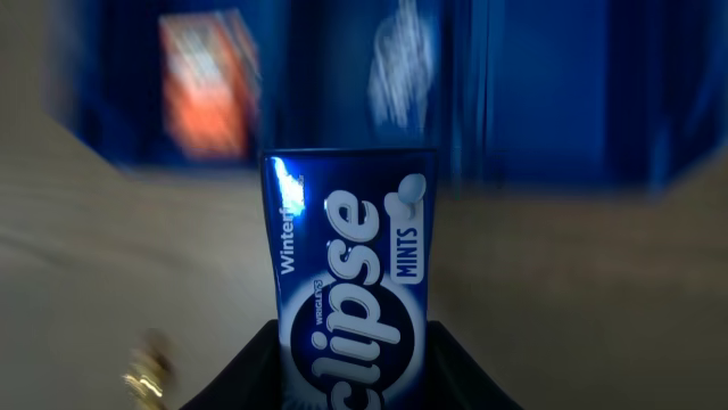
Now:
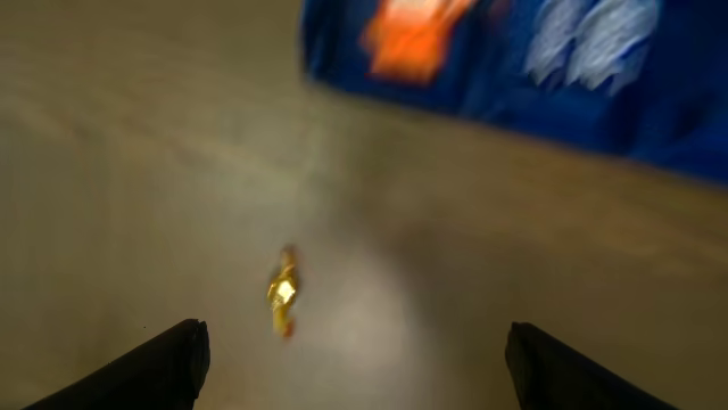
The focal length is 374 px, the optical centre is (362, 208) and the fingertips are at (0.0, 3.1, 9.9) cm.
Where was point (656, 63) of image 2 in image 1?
[461, 87]
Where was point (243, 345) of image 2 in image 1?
out of view
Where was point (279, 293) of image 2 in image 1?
[138, 389]
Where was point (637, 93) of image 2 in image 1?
[449, 120]
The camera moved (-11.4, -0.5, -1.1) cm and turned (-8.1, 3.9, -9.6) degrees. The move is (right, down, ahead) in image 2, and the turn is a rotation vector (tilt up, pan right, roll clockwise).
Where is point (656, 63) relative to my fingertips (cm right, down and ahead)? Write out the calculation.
Same point in image 1: (461, 87)
Lens distortion: small
Without the rotation = (461, 87) rotated by (8.1, -3.9, 9.6) degrees = (463, 46)
Shift in x = 463 - 656 = -193 px
Pixels from centre = 463 - 362 = 101 px
Depth = (focal length * move right - pixels from centre * move ahead) / shift = (374 * (-11.4) - 101 * (-1.1)) / (-193) = (-4263.6 - (-111.1)) / (-193) = -4152.5 / (-193) = 21.5 cm
Right of the camera: about 17.2 cm
Down from the camera: about -8.5 cm
Offset = (right, down, depth) - fingertips = (17.2, -8.5, 21.5) - (0.0, 3.1, 9.9) = (17.2, -11.6, 11.6) cm
Between the fingers? no
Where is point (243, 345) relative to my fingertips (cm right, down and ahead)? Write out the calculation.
Same point in image 1: out of view, so can't triangulate
Estimated depth: about 25.9 cm
Right of the camera = (x - centre x) * depth / focal length = (243 - 362) * 25.9 / 374 = -8.2 cm
Down from the camera = (y - centre y) * depth / focal length = (345 - 208) * 25.9 / 374 = 9.5 cm
Offset = (right, down, depth) - fingertips = (-8.2, 9.5, 25.9) - (0.0, 3.1, 9.9) = (-8.2, 6.4, 16.0) cm
Between the fingers? no
